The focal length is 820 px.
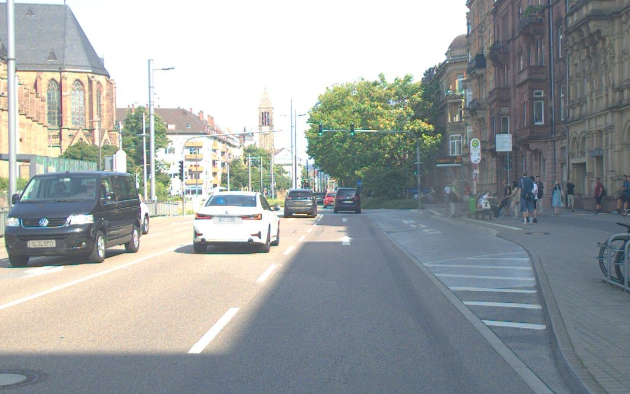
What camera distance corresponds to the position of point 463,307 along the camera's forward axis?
10500 mm

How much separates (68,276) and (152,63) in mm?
35095

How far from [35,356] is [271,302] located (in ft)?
12.7

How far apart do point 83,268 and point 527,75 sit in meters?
40.3

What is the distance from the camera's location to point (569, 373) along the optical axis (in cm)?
665

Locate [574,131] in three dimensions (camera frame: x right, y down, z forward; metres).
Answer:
(14.81, -3.56, 45.87)

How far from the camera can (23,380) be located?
6.59m

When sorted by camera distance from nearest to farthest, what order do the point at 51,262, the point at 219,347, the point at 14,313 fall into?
the point at 219,347, the point at 14,313, the point at 51,262

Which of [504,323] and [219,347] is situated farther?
[504,323]

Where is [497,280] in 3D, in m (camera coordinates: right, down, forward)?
(2.93, 1.28, 12.99)

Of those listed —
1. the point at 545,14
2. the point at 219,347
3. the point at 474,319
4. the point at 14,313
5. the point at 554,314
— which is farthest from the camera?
the point at 545,14

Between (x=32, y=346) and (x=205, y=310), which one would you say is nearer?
(x=32, y=346)

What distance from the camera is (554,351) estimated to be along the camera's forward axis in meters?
7.67

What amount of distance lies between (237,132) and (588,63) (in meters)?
25.6

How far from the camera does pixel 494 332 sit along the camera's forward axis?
8.72 m

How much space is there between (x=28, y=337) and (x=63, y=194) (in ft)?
37.8

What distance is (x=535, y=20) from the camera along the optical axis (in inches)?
2013

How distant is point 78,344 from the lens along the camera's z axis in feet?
26.5

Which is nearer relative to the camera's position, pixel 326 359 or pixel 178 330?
pixel 326 359

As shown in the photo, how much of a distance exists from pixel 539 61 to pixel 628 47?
51.4ft

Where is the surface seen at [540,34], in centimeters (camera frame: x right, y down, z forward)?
(1435, -988, 5115)

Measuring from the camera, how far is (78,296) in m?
11.8

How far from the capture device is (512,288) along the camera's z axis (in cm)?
1200
